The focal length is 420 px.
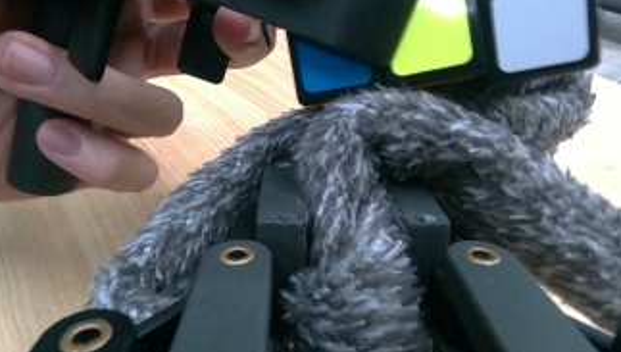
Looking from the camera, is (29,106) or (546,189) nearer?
(546,189)

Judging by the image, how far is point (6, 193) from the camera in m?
0.146

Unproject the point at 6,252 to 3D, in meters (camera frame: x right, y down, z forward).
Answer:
(-0.146, 0.037, 0.197)

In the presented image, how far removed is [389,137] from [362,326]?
34mm

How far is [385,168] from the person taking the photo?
0.083m

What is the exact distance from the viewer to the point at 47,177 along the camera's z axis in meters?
0.137

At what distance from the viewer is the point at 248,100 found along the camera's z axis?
33.4 centimetres

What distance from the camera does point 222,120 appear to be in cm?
30.7

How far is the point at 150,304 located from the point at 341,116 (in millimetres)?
49

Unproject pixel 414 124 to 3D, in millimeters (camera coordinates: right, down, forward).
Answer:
(20, -10, 80)

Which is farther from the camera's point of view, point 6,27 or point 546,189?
point 6,27

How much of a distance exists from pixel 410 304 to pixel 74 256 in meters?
0.183

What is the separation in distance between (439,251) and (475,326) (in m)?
0.017

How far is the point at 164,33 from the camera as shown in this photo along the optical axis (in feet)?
0.520

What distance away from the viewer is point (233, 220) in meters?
0.086

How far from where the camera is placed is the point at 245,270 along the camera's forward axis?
2.61 inches

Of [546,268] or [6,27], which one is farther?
[6,27]

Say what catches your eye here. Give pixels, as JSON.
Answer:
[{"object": "cube", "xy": [470, 22]}]
